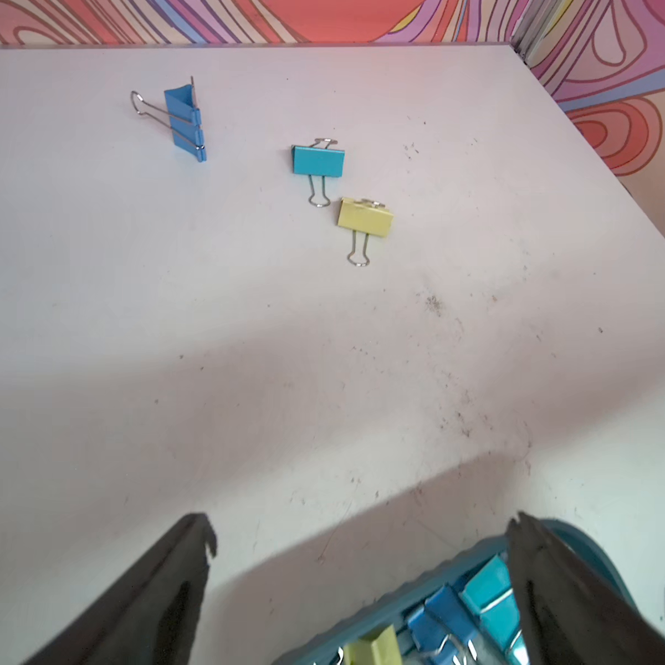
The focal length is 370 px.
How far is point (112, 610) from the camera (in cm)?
6.5
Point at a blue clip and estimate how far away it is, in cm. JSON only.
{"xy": [183, 118], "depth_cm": 32.6}
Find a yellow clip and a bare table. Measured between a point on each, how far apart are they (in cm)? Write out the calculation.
Yellow clip: pixel (365, 218), depth ≈ 35.6 cm
Bare table: pixel (109, 346), depth ≈ 26.8 cm
Gap in the image plane ≈ 21.7 cm
Depth gap = 35.6 − 26.8 = 8.8 cm
Straight-line distance = √(gap in the image plane² + depth gap²) = √(21.7² + 8.8²) = 23.4 cm
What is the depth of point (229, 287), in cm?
31.0
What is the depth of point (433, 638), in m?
0.233
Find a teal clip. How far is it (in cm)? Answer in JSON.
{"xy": [317, 159], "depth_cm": 37.3}
